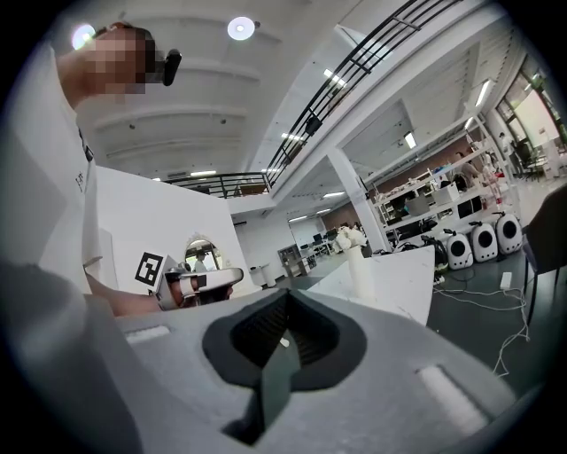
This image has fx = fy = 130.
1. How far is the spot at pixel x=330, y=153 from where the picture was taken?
~2.23 m.
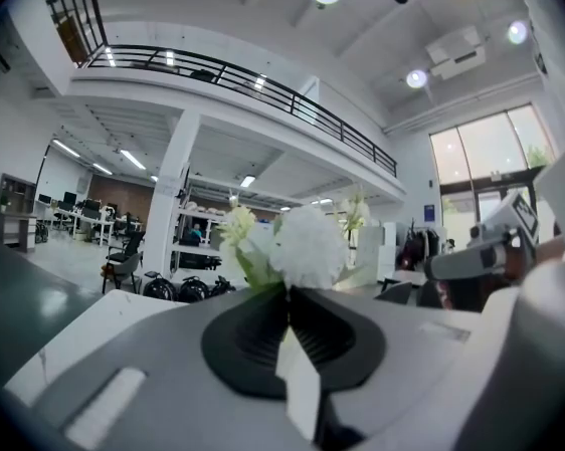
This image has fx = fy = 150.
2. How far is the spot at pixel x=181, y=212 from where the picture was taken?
~1.54 m.
